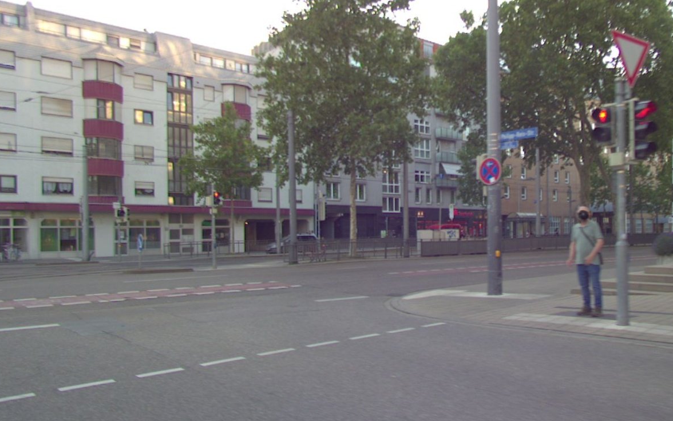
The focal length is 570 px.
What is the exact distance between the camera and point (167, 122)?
48982 mm

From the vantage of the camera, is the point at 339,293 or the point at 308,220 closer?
the point at 339,293

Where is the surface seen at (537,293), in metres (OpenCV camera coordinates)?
(4.78, 1.90, 12.99)

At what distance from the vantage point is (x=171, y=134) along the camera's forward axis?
49.2 m

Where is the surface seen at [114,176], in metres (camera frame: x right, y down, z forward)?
(-16.43, -2.43, 45.57)

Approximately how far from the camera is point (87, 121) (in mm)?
45113

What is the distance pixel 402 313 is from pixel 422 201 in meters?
55.1

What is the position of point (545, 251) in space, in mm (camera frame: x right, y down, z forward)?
(13932, 2637, 36446)

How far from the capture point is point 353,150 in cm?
2498

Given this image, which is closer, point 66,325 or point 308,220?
point 66,325

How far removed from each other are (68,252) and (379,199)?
29.8m

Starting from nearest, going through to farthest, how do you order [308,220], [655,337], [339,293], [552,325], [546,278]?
[655,337] → [552,325] → [339,293] → [546,278] → [308,220]

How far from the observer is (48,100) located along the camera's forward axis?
44118 millimetres

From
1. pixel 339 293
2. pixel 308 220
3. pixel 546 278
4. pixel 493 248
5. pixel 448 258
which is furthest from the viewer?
pixel 308 220

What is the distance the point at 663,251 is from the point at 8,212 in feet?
135

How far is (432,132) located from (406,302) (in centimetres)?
5577

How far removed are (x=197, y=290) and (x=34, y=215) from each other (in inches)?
1264

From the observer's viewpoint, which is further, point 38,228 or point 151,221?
point 151,221

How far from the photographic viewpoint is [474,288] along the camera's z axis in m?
15.5

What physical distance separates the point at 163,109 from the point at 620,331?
4584cm

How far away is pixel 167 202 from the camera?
4870 centimetres

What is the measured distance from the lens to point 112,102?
45.7 meters

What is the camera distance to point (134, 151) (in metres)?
47.3
